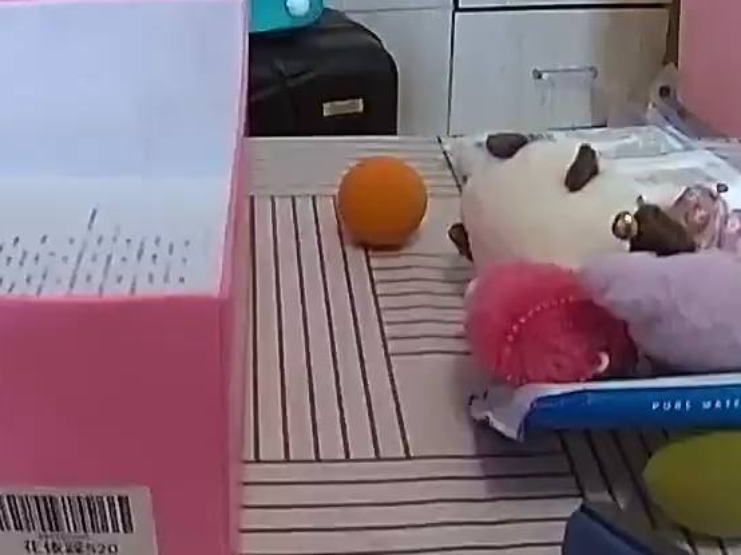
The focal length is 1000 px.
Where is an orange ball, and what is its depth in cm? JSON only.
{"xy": [383, 203], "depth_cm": 43.7}
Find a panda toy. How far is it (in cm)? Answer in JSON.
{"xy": [550, 210], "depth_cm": 35.6}
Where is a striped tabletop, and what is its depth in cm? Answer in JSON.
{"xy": [363, 524], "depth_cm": 30.2}
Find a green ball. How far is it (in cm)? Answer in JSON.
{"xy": [724, 480], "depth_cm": 27.2}
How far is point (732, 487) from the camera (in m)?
0.27
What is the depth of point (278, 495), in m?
0.31
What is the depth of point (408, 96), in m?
1.35
